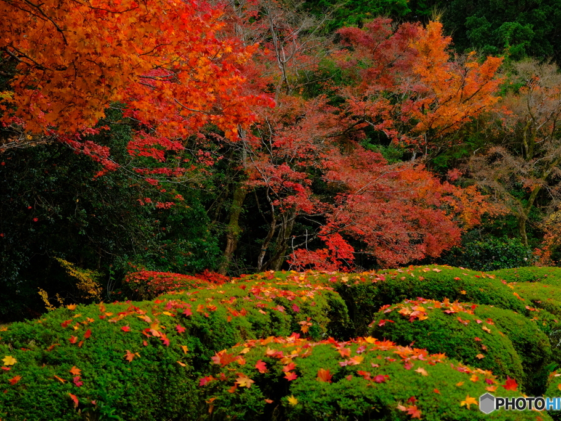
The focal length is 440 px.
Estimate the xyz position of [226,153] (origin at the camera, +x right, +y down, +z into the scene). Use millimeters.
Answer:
(-2014, -2124, 16199)

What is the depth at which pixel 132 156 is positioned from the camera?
10.3 m

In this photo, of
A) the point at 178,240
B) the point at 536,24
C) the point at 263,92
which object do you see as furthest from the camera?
the point at 536,24

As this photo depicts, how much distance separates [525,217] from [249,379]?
17.2 meters

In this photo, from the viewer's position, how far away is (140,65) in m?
4.07

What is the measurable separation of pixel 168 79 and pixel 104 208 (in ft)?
15.7

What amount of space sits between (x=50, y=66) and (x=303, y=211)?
9922mm

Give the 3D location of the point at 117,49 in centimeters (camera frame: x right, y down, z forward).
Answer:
(-145, -143, 387)

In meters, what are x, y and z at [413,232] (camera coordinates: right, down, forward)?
(4.25, 0.71, 14.08)

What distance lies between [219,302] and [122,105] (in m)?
7.98

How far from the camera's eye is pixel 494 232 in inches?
730

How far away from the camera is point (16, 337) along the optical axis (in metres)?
3.27

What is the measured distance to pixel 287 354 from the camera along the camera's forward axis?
3.12 metres

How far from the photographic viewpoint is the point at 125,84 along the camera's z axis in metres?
4.13

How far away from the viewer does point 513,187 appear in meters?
19.6

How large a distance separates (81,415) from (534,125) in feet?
64.8

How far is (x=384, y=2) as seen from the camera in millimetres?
24727

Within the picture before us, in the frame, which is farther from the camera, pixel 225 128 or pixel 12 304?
pixel 12 304

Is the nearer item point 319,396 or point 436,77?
point 319,396

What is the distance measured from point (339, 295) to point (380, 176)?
24.5ft

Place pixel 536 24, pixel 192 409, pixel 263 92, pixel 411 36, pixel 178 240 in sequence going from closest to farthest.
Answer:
pixel 192 409 < pixel 178 240 < pixel 263 92 < pixel 411 36 < pixel 536 24

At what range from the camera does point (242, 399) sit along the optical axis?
2.80m

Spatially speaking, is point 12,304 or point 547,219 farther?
point 547,219
